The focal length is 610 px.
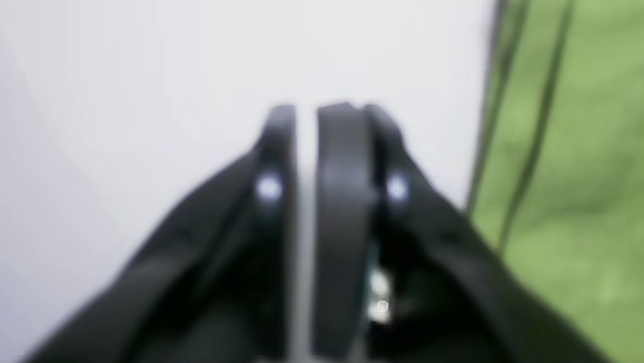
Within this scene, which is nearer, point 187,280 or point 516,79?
point 187,280

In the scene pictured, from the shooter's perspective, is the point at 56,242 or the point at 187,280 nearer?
the point at 187,280

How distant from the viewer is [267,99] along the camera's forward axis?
0.150 metres

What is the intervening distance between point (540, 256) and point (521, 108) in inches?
1.34

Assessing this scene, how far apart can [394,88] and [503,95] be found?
0.080 ft

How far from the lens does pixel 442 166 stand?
141 mm

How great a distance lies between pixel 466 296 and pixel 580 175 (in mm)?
67

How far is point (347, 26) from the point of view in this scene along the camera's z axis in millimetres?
140

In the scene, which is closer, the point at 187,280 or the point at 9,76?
the point at 187,280

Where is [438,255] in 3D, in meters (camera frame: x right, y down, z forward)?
(0.016, 0.010, 0.085)

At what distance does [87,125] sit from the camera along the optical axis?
16.6 centimetres

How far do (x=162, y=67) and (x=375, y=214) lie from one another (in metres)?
0.083

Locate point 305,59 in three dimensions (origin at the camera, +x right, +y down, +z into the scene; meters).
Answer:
(-0.004, -0.029, 0.145)

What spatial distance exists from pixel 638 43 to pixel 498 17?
28 mm

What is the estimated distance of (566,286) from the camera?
5.41 inches

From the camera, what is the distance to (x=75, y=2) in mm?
159

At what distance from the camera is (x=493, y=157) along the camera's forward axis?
13.6cm

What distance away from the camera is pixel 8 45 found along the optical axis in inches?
6.61

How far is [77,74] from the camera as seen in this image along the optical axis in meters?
0.164

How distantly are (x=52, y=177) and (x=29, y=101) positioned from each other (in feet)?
0.073

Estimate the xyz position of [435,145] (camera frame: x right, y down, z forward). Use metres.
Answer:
(0.026, -0.008, 0.140)
